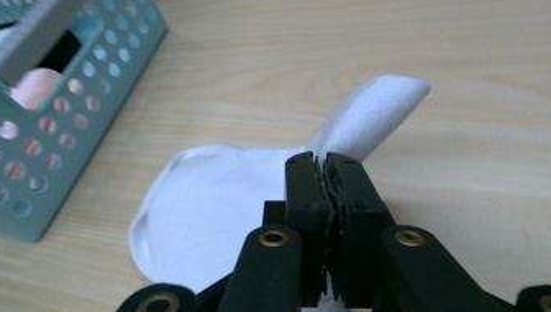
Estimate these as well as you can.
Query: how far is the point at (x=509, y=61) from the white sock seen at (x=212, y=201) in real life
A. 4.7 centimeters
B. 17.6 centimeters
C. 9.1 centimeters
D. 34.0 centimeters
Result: B.
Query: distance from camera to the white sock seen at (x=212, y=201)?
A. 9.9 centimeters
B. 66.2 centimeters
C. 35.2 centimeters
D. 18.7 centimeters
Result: D.
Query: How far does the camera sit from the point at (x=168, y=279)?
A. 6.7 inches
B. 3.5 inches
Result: A.
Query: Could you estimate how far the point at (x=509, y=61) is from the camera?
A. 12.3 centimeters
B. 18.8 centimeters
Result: B.
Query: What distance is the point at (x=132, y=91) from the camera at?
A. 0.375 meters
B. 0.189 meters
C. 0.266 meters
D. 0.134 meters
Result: C.
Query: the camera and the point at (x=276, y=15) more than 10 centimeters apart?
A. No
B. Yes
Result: B.
